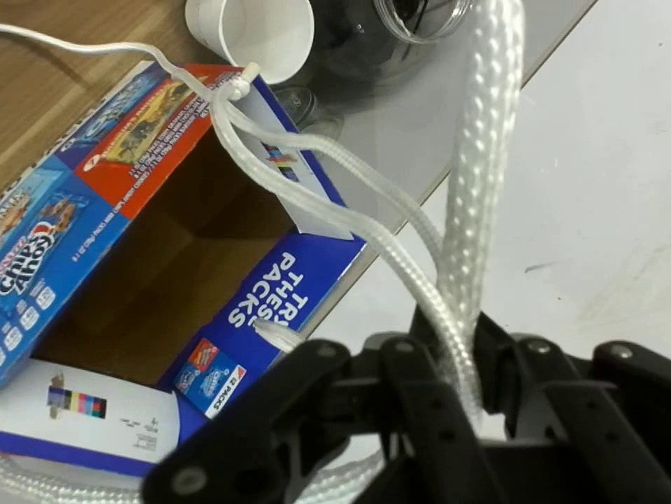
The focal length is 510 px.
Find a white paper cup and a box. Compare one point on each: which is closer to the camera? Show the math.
White paper cup: at (252, 30), depth: about 45.5 cm
Box: at (131, 249), depth: about 53.5 cm
Depths: 45.5 < 53.5
Closer: white paper cup
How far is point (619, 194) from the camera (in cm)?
34.8
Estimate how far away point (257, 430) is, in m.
0.10
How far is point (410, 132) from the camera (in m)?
0.51
